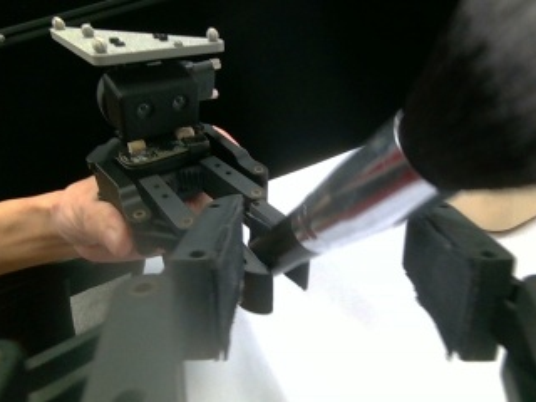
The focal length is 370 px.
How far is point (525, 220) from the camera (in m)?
0.288
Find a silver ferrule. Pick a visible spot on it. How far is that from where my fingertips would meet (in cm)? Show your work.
Where the fingertips would meet: at (321, 221), depth ≈ 11.2 cm
Silver ferrule: at (372, 190), depth ≈ 7.9 cm
Forward = object depth − fingertip depth = 7.9 − 11.2 = -3.3 cm
Right of the fingertips ≈ 0.9 cm
Down from the fingertips ≈ -0.9 cm
Straight-line distance = √(forward² + right² + down²) = √((-3.3)² + 0.9² + (-0.9)²) = 3.5 cm
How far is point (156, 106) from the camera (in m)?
0.187
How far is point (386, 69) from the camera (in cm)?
80.7
